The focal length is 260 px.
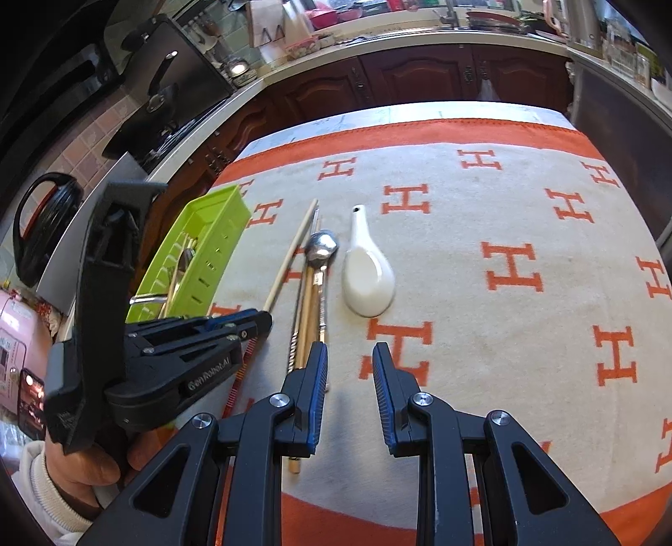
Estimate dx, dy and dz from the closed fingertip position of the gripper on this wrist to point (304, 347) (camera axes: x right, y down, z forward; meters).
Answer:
(-0.034, 0.008, 0.061)

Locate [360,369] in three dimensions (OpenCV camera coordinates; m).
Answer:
(0.009, 0.056, 0.173)

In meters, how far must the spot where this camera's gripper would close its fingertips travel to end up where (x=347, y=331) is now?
0.062

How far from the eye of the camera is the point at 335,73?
646mm

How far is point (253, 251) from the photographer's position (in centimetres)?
27.7

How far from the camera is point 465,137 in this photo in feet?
0.893

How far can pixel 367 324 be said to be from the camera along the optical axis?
189mm

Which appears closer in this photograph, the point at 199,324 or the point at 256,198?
the point at 199,324

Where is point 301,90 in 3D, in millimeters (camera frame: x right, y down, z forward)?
(-167, -714, 720)

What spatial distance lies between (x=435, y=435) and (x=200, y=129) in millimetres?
728

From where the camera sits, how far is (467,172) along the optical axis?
0.237m

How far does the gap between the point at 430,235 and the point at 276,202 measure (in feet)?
0.673

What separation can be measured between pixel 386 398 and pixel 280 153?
44.1 centimetres

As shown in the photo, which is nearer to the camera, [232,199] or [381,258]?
[381,258]

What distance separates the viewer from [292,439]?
0.220ft

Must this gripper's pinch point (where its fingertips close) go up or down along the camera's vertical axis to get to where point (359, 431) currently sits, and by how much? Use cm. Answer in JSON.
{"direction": "down", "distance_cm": 5.7}

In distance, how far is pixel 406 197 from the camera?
9.60 inches

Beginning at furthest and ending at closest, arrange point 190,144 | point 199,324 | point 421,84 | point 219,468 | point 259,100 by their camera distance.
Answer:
point 259,100, point 421,84, point 190,144, point 199,324, point 219,468

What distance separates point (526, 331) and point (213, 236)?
0.308 meters

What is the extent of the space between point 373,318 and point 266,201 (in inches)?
9.18

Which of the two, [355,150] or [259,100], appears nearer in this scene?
[355,150]

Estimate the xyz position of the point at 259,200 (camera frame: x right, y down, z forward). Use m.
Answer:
(-0.124, -0.124, 0.333)

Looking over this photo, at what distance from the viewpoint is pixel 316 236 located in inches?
9.48

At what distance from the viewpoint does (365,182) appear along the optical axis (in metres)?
0.276

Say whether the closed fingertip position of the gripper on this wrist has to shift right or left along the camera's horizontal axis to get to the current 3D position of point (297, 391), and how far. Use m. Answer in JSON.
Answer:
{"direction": "left", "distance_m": 0.020}

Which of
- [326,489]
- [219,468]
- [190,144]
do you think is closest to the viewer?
[219,468]

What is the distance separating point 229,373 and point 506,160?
33.1 centimetres
